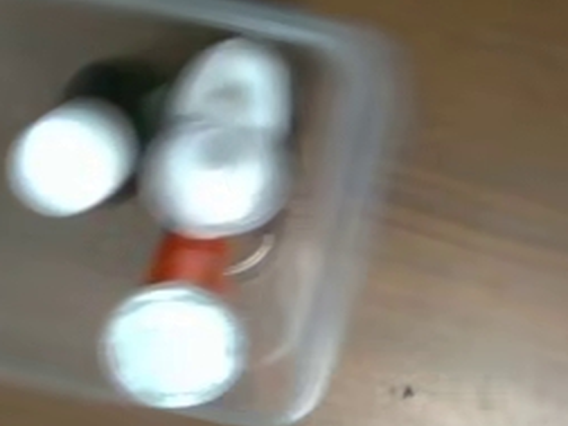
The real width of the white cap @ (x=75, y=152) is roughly 38 mm.
